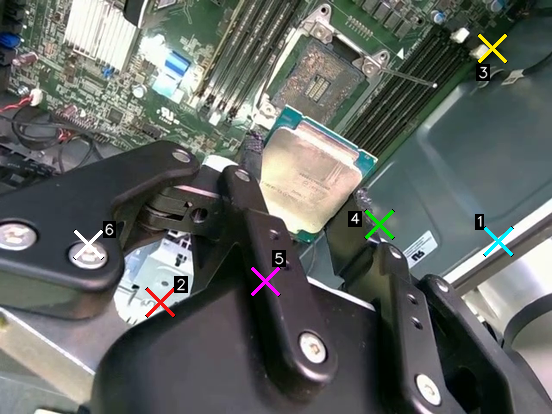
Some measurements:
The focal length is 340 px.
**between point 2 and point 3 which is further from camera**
point 2

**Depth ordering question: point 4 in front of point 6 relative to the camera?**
No.

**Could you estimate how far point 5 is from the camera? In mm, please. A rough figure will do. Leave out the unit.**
71

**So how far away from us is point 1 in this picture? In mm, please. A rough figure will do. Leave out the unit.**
167

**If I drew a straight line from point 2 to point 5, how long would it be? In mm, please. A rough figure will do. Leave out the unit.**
268

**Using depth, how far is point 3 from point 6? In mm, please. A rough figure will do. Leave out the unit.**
300

